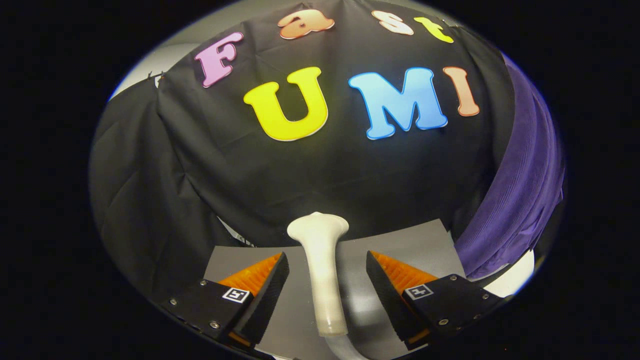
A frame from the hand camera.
Question: Range to the point at column 424, row 240?
Answer: 22.6 cm

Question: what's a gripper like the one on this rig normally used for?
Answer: grasping and holding objects

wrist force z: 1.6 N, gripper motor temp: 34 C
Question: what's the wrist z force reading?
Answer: 1.6 N

Question: Tell me the distance between the camera and the point at column 322, row 270.
Answer: 20.7 cm

Question: Could you estimate how far point column 348, row 241 is from the camera?
Answer: 28.0 cm

Question: How far does point column 240, row 135 lie from the point of view of this shot?
Answer: 59.0 cm

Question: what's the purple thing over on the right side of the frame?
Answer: It's a piece of purple ribbed fabric.

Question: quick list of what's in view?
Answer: Colourful letters on black cloth, purple fabric, a cream-coloured handheld object with a cable, a grey flat surface and two gripper fingers.

